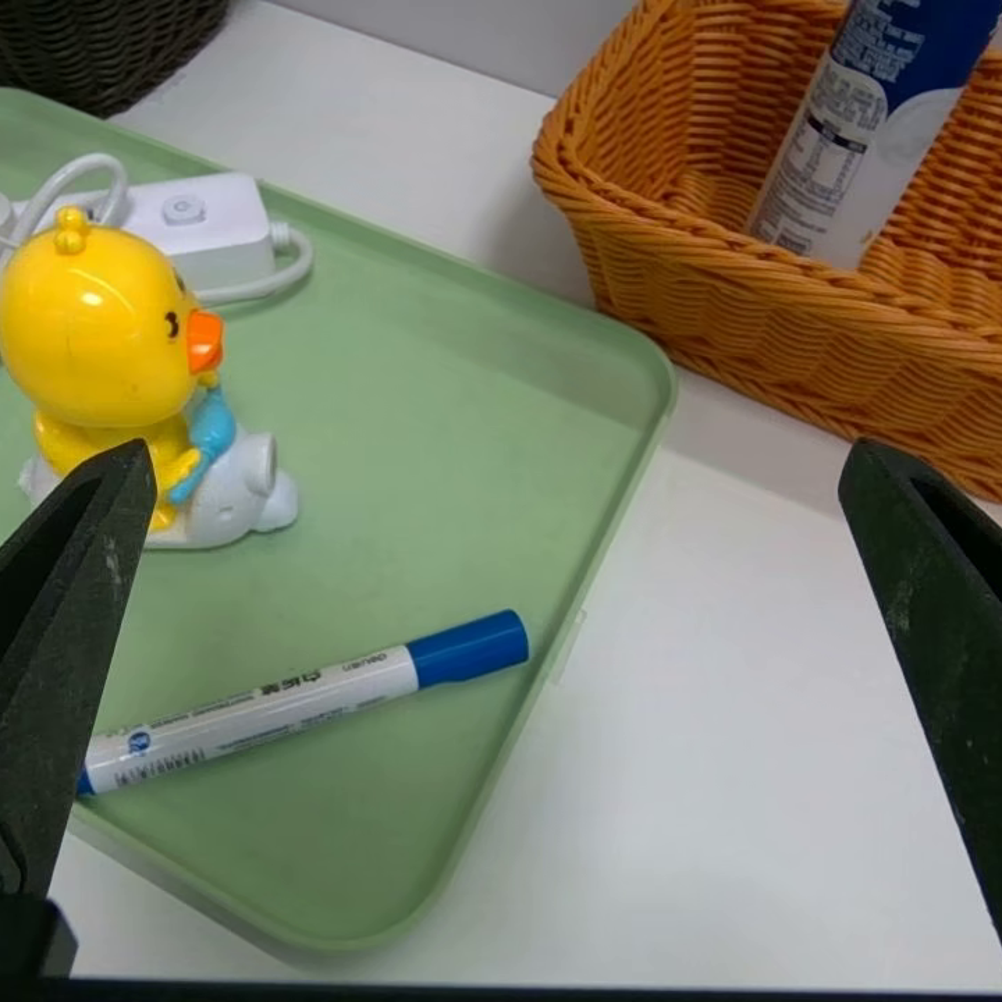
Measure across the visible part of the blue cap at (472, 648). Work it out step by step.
Physical span ≈ 3.6 cm
Edge pixels: (415, 667), (524, 633)
Apparent span = √((524 - 415)² + (667 - 633)²) = 114 px
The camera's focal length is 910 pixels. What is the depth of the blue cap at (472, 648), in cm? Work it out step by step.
Distance = focal length × physical span / apparent span = 910 × 3.6 / 114 = 28.7 cm
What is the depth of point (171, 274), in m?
0.246
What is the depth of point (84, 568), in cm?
9.6
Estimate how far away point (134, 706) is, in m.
0.283
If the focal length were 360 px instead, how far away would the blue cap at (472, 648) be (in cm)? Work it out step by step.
Distance = focal length × physical span / apparent span = 360 × 3.6 / 114 = 11.4 cm
